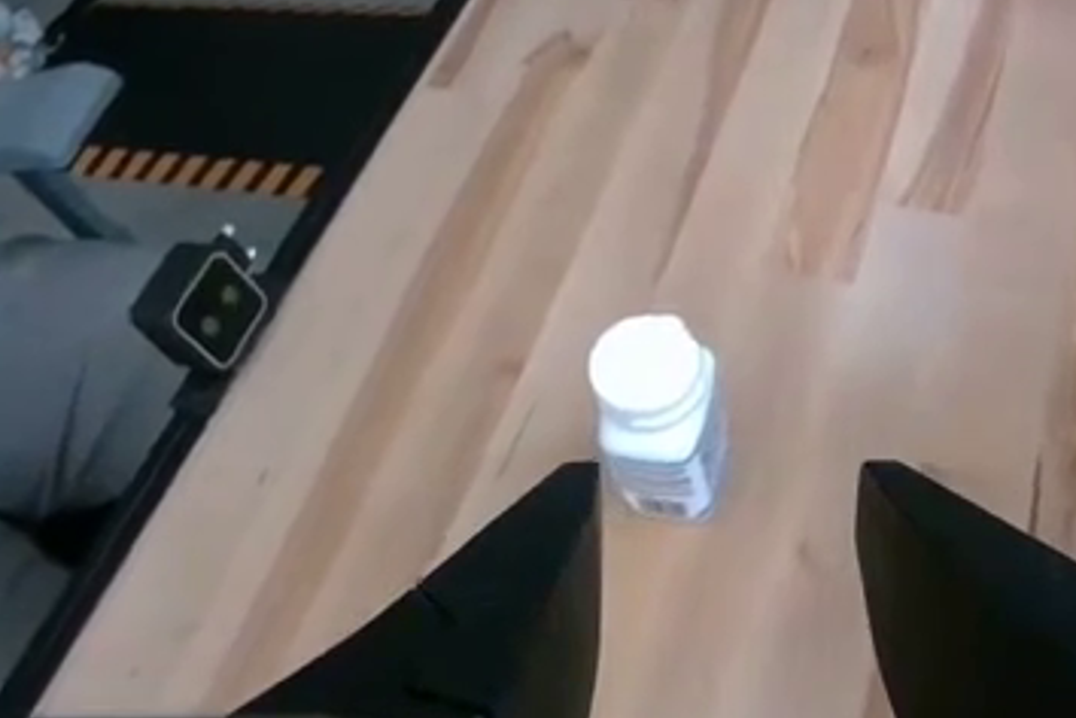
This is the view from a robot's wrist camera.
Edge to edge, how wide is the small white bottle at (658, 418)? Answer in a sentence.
That'd be about 4.4 cm.
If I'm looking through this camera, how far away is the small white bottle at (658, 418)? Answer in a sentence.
It's 33.7 cm away.
